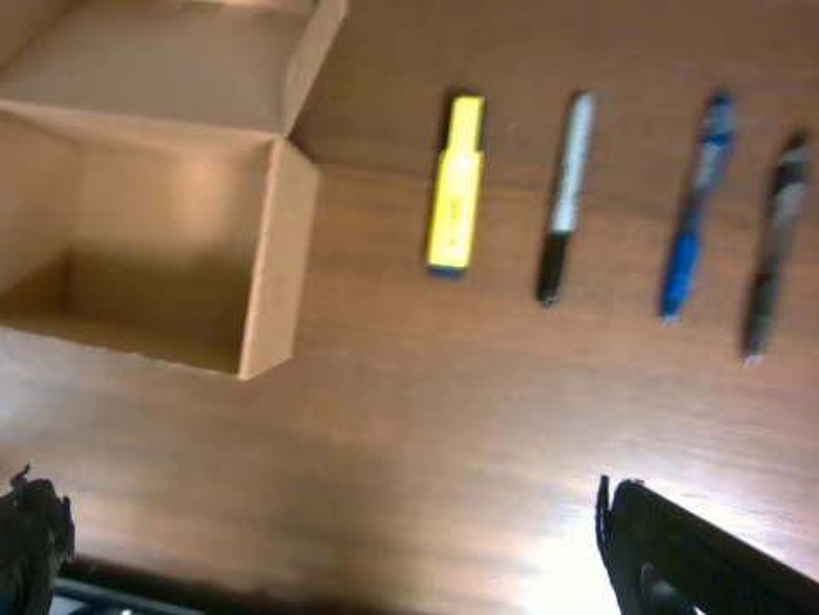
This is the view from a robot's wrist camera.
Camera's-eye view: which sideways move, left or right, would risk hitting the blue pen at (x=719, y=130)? right
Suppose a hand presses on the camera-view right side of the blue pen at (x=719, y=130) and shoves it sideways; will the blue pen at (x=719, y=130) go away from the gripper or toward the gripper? toward the gripper
